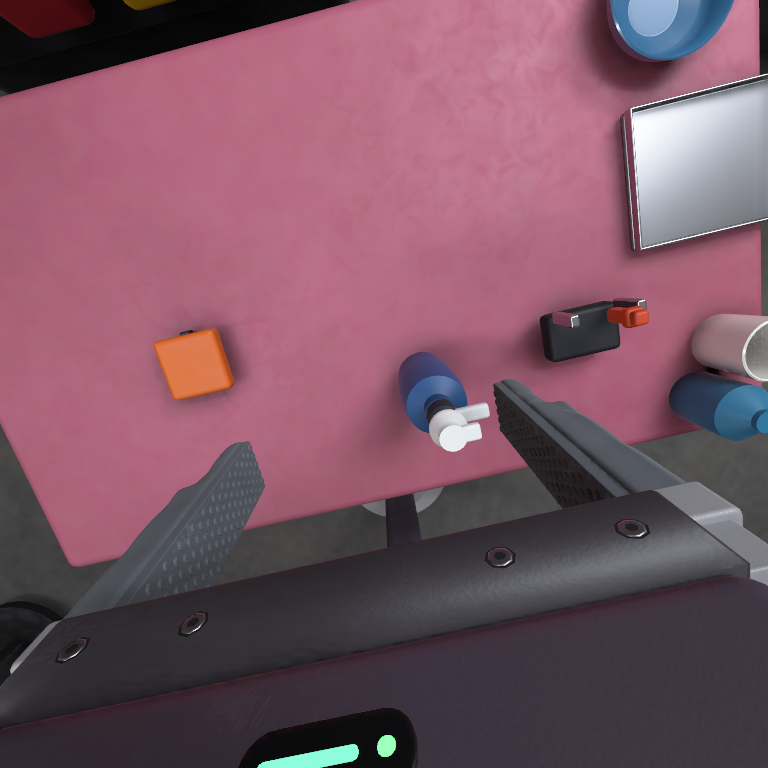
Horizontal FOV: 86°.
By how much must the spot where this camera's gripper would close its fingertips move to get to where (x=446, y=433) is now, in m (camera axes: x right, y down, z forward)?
(0.061, 0.022, 0.191)

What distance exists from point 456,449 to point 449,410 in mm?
40

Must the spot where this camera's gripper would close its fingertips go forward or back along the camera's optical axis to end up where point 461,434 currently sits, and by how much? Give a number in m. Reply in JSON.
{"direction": "forward", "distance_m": 0.191}

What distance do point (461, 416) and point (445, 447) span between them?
0.119 feet

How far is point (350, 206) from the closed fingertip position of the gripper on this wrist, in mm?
472

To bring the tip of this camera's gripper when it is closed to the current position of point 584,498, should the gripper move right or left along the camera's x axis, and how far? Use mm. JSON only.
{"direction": "right", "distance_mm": 55}

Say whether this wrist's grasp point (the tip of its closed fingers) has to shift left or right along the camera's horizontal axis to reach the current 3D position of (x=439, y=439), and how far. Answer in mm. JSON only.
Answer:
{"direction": "right", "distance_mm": 55}

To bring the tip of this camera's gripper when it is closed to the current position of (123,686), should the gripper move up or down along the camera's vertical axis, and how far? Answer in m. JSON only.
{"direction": "down", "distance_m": 0.019}

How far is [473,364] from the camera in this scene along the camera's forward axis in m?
0.62

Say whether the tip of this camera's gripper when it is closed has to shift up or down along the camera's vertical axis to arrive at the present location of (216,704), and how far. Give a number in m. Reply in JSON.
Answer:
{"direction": "down", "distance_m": 0.016}

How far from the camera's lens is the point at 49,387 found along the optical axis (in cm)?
62.2

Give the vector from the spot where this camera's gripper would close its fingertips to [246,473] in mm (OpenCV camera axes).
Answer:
(-54, 14, -14)

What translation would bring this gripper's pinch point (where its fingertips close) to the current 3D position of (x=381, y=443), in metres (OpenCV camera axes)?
(0.000, 0.072, 0.470)

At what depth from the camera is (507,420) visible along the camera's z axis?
167 millimetres

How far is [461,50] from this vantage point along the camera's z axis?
1.723ft

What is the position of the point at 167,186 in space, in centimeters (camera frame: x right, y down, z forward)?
(-29.7, -27.1, 55.8)

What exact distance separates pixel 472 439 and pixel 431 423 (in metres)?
0.04

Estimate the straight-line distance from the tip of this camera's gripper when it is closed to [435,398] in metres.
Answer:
0.27

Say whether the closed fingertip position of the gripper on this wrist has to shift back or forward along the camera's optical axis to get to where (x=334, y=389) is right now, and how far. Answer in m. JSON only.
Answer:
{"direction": "forward", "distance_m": 0.447}

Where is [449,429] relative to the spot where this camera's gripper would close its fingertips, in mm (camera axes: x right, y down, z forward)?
(64, 18, 190)
